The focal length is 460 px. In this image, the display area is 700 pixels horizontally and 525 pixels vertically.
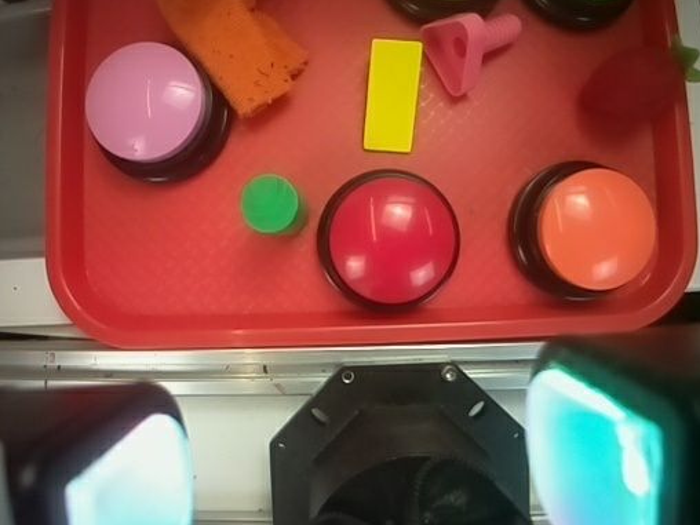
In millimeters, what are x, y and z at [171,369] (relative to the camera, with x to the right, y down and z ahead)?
(-110, 66, 281)

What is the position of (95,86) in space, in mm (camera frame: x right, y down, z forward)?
(-144, -99, 250)

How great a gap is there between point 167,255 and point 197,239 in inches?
0.85

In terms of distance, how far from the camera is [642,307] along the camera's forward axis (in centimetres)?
27.5

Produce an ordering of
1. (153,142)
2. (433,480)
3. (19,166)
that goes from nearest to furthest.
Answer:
1. (433,480)
2. (153,142)
3. (19,166)

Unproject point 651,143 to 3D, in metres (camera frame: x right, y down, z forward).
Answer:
(0.199, -0.078, 0.284)

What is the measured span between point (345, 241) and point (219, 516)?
189 mm

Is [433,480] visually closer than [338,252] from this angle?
Yes

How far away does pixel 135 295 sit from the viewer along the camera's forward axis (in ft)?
0.934

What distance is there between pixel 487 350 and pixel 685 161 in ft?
0.585

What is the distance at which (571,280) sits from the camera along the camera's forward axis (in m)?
0.257

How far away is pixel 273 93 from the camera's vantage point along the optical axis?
260 millimetres

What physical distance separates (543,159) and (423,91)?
88 millimetres

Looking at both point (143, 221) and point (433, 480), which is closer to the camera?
point (433, 480)

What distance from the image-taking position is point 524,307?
283mm

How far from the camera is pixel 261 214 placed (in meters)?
0.221

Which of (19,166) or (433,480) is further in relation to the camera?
(19,166)

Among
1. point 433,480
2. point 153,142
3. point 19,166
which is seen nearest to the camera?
point 433,480

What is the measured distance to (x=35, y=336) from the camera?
0.288 metres

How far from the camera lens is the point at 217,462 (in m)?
0.282

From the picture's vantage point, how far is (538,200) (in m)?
0.265

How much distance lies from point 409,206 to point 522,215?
0.076m

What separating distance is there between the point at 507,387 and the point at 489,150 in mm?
148
